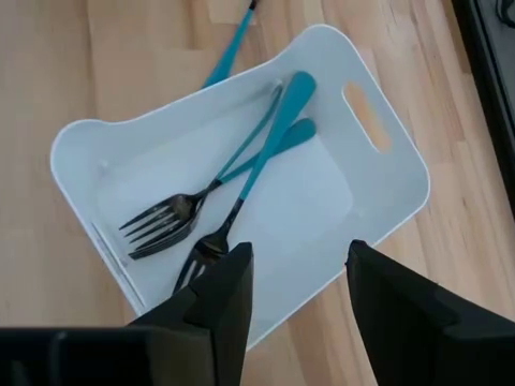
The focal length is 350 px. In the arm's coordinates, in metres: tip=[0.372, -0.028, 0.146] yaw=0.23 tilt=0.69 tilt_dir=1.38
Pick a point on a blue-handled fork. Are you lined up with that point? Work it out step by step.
Blue-handled fork: at (210, 250)
Where the gripper would land if lowered vertically: (217, 271)
Offset right in the picture ≈ -0.006 m
Offset up in the picture ≈ 0.014 m
Picture right, in the arm's axes = (cos(yaw), sin(yaw)) = (cos(0.23), sin(0.23)) = (0.974, 0.228)
Picture up, in the arm's axes = (-sin(yaw), cos(yaw)) = (-0.228, 0.974)
Move = offset right × picture right + offset up × picture up = -0.006 × (0.974, 0.228) + 0.014 × (-0.228, 0.974) = (-0.009, 0.012) m
Goal = tip + move = (0.372, -0.028) + (-0.009, 0.012) = (0.363, -0.016) m
Distance to move = √((-0.009)² + 0.012²) = 0.015 m
Lined up (within 0.02 m)? 0.015 < 0.02, so yes
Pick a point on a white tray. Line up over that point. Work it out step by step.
White tray: at (339, 192)
Where the gripper would land if lowered vertically: (217, 271)
Offset right in the picture ≈ 0.101 m
Offset up in the picture ≈ 0.067 m
Picture right, in the arm's axes = (cos(yaw), sin(yaw)) = (cos(0.23), sin(0.23)) = (0.974, 0.228)
Picture up, in the arm's axes = (-sin(yaw), cos(yaw)) = (-0.228, 0.974)
Move = offset right × picture right + offset up × picture up = 0.101 × (0.974, 0.228) + 0.067 × (-0.228, 0.974) = (0.083, 0.088) m
Goal = tip + move = (0.372, -0.028) + (0.083, 0.088) = (0.455, 0.060) m
Distance to move = √(0.083² + 0.088²) = 0.121 m
Lined up to begin with (within 0.02 m)? 0.121 ≥ 0.02, so no
